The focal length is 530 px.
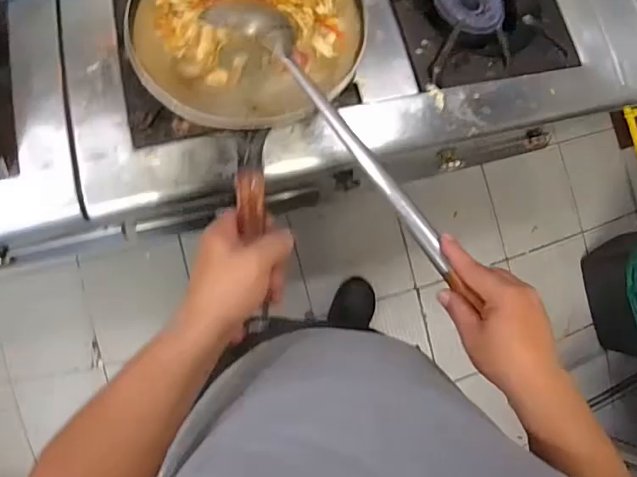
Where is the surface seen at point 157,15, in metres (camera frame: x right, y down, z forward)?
(-0.202, -0.279, 0.592)

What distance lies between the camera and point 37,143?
0.62m

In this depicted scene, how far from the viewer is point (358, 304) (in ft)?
4.75

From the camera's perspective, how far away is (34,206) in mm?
630

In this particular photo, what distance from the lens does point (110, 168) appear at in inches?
24.84

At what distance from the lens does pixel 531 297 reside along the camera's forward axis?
43.7cm

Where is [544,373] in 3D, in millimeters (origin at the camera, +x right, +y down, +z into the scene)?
(193, 118, 409)

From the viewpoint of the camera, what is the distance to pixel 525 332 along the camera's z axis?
0.41m

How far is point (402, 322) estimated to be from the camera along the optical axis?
4.501ft

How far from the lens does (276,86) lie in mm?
647

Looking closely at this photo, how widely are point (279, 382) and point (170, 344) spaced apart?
0.325ft

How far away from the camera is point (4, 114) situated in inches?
24.18

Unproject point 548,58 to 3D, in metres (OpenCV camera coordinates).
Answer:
(0.365, -0.272, 0.726)
